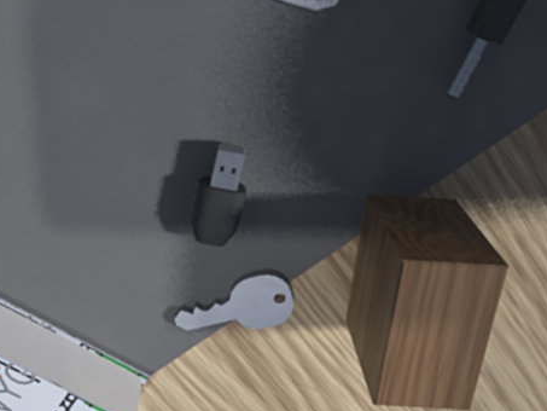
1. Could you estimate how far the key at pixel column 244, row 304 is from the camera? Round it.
It's roughly 0.23 metres from the lens.
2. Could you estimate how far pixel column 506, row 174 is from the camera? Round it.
It's roughly 0.23 metres from the lens.
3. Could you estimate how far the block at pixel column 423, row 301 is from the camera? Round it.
It's roughly 0.19 metres from the lens.
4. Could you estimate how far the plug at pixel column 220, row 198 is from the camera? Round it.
It's roughly 0.21 metres from the lens.
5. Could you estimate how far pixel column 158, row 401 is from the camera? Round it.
It's roughly 0.25 metres from the lens.
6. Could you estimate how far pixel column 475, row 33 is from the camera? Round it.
It's roughly 0.20 metres from the lens.
